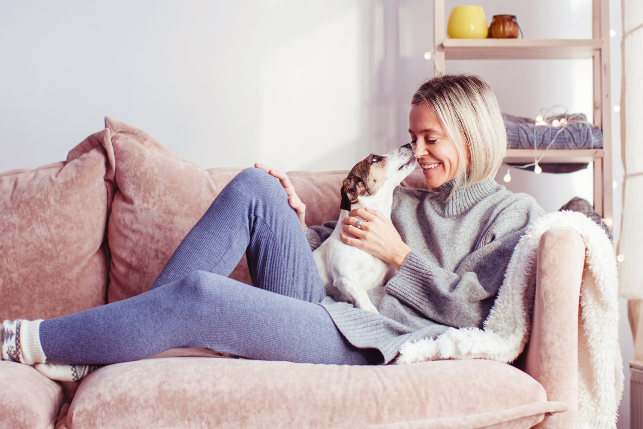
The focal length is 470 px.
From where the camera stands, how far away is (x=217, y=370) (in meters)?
0.93

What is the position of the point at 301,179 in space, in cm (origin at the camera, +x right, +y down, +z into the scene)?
(-8, -13, 181)

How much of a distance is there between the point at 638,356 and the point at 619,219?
78cm

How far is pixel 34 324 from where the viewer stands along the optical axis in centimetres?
96

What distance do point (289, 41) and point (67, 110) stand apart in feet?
3.73

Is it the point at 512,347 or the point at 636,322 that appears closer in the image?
the point at 512,347

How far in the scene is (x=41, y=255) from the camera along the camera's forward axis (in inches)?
61.5

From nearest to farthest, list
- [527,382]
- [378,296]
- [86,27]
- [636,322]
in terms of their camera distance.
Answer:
[527,382] → [378,296] → [636,322] → [86,27]

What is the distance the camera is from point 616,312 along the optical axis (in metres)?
1.00

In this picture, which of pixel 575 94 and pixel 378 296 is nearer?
pixel 378 296

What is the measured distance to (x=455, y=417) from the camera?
0.90m

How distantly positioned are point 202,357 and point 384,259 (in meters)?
0.56

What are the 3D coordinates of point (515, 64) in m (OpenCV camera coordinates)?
(0.97, -0.75, 2.38)

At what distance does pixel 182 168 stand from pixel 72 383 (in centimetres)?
82

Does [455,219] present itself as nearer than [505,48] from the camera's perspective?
Yes

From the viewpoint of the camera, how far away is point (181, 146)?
2373 mm

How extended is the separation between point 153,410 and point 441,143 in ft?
3.43

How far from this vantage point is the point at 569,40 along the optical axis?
196 cm

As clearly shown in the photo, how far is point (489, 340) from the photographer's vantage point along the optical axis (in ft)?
3.40

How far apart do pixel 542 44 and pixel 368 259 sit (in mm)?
1326

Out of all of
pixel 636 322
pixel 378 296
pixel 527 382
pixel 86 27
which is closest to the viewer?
pixel 527 382

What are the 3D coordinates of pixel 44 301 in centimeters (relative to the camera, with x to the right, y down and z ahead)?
(-91, 29, 157)

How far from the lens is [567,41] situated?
1974 mm
